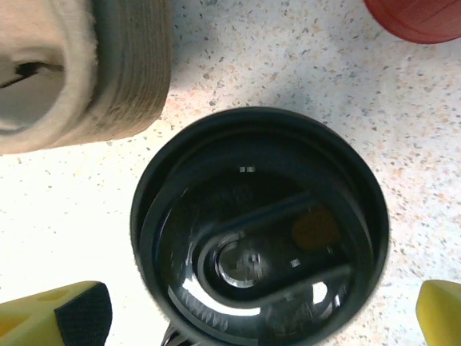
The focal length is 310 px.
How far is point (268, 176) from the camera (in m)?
0.087
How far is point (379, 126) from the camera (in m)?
0.201
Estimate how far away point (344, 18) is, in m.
0.189
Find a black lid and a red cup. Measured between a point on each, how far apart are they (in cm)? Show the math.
Black lid: pixel (260, 244), depth ~ 9.2 cm
Red cup: pixel (419, 13), depth ~ 15.2 cm
Offset in the image plane ~ 12.8 cm
Depth offset = 15.2 - 9.2 = 6.0 cm
Straight-line distance = sqrt(offset in the image plane**2 + depth offset**2) = sqrt(12.8**2 + 6.0**2) = 14.1 cm
